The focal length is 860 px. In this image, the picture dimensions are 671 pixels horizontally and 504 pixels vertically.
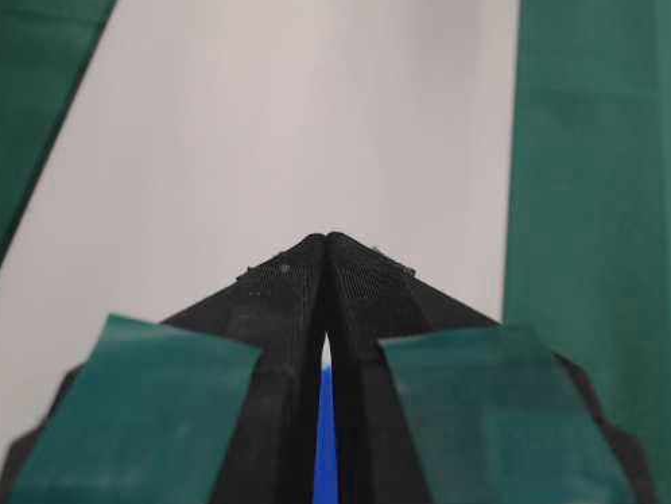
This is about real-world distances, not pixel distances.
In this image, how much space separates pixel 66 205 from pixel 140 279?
5.3 centimetres

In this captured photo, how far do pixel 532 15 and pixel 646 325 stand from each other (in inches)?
6.94

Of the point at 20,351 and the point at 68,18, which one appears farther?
the point at 68,18

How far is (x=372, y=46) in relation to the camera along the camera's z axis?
428 millimetres

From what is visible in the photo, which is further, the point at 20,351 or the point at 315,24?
the point at 315,24

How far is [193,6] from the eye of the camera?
0.442 m

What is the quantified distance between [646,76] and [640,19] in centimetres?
3.9

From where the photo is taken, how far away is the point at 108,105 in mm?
406

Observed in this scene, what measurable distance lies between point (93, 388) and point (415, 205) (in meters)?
0.308

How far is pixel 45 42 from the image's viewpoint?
0.427 metres

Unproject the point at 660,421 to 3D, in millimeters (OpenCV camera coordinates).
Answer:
(122, 64, 329)

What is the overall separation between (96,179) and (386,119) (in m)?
0.137

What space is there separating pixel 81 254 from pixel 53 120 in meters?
0.078

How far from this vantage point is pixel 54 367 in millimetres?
333

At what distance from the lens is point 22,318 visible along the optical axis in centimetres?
34.4

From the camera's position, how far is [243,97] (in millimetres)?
410

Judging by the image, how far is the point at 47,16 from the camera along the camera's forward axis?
43.7 cm

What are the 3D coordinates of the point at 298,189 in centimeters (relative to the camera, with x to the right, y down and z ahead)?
(-1.7, -2.8, 38.4)

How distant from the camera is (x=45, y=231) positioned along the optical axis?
14.49 inches

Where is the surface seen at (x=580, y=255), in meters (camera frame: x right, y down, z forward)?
(0.103, 0.001, 0.367)
